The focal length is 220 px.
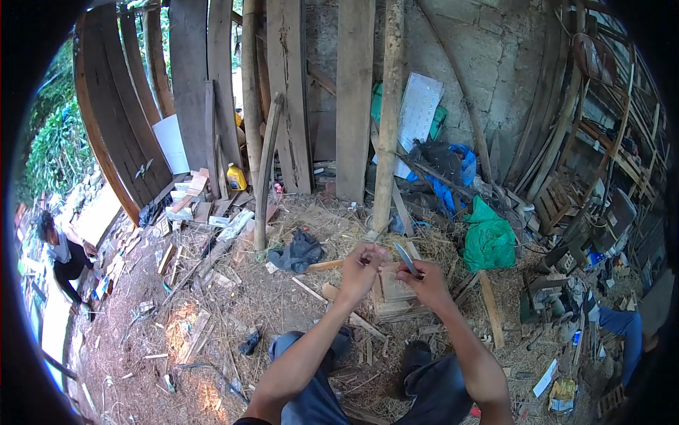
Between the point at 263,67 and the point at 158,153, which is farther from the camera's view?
the point at 158,153

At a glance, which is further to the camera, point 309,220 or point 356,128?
point 309,220

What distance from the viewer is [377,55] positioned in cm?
105.4

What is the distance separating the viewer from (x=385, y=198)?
100.5 cm

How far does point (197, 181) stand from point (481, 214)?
1.658 m

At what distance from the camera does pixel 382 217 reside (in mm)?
1036

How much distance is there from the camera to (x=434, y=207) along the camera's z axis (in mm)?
1118

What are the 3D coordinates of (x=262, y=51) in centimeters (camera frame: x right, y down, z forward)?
(-55.2, -107.6, 101.9)

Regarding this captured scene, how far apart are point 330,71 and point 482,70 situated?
100.5cm

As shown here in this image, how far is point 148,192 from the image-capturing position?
1.187 metres

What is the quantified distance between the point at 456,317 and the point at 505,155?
1510 millimetres

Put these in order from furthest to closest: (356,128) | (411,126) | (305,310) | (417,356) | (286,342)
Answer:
(411,126) → (356,128) → (305,310) → (417,356) → (286,342)

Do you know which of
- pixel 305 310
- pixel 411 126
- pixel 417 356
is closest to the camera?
pixel 417 356

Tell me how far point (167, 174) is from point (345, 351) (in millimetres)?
1902

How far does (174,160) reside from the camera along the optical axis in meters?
1.383

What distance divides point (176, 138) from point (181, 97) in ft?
1.295

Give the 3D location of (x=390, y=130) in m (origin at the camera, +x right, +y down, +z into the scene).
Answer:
(0.181, -0.372, 0.862)

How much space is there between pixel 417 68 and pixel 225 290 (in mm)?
1639

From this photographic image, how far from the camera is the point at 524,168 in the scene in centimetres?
128.9

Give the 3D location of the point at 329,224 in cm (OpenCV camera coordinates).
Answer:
(-9.7, 3.3, 117.7)

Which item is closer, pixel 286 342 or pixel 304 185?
pixel 286 342

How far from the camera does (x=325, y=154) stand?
4.574ft

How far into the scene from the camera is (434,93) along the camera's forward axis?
3.626 ft
